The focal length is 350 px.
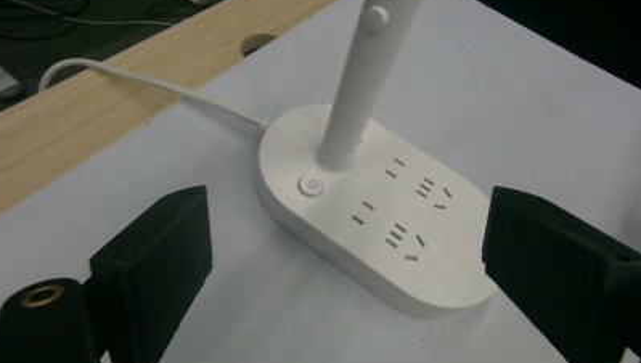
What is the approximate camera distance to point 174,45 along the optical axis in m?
0.335

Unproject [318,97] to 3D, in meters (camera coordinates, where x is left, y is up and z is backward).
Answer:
(0.002, 0.073, -0.304)

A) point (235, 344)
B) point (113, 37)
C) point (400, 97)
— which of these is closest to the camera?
point (235, 344)

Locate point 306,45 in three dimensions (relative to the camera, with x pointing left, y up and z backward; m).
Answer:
(0.014, 0.130, -0.334)

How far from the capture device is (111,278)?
0.062 metres

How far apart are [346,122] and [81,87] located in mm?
243

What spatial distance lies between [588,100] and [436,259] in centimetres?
29.3

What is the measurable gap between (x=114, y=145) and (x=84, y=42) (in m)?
1.214

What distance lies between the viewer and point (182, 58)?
329 mm

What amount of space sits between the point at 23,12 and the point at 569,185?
163.5 cm

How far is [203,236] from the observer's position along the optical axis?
9.0 centimetres

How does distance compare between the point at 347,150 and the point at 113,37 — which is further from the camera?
the point at 113,37

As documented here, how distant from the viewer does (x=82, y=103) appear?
0.931 feet

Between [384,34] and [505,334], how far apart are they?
0.204 metres

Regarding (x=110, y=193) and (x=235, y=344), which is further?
(x=110, y=193)

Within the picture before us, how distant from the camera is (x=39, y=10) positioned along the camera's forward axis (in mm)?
1201

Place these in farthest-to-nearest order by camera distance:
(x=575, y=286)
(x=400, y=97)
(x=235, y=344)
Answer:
1. (x=400, y=97)
2. (x=235, y=344)
3. (x=575, y=286)

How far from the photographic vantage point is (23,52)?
110.5cm

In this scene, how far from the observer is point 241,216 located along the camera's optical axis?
237mm

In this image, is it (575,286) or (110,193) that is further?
(110,193)

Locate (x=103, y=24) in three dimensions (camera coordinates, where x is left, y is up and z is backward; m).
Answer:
(0.772, 0.558, -1.220)

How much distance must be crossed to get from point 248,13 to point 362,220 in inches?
11.14

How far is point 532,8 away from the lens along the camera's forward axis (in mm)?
484
